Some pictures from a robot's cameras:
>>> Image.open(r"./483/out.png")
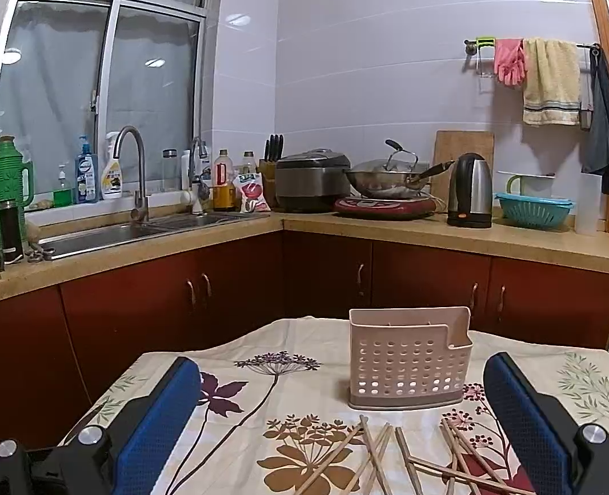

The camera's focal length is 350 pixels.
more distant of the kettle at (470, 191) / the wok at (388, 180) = the wok
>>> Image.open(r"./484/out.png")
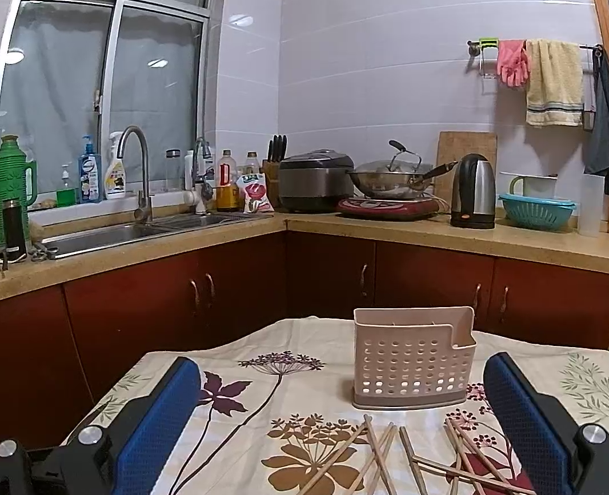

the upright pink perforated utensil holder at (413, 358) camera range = 46.1 cm
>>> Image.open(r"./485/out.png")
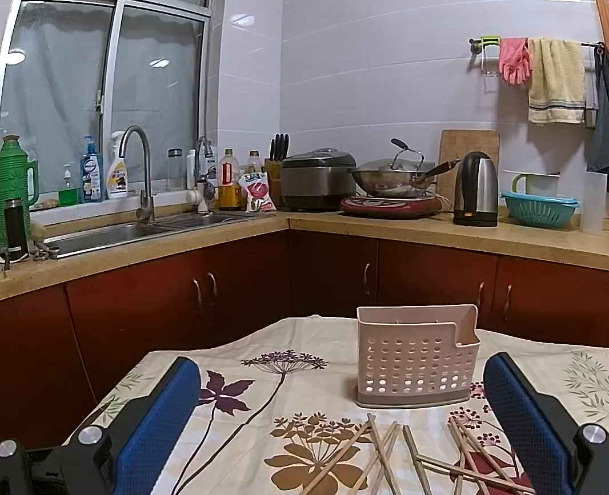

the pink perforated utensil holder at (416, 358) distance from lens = 45.9 cm
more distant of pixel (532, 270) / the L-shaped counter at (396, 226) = the L-shaped counter at (396, 226)
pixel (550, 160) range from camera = 109.4 cm
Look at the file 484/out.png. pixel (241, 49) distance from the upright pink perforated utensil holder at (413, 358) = 177.9 cm
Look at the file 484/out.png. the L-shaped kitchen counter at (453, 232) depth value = 92.0 cm
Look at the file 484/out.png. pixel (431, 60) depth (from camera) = 132.8 cm
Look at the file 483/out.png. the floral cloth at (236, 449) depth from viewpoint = 40.9 cm
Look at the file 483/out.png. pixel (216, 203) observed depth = 150.6 cm
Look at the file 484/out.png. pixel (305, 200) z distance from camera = 134.0 cm
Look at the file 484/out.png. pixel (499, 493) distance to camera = 28.6 cm
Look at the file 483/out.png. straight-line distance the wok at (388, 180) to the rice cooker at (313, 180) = 28.9 cm
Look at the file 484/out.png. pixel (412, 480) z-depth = 33.8 cm
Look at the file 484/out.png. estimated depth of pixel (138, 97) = 145.7 cm
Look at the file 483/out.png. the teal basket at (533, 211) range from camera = 95.5 cm
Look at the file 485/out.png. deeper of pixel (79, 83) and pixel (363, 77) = pixel (363, 77)
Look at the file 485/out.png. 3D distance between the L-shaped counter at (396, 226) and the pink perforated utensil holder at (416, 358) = 59.7 cm
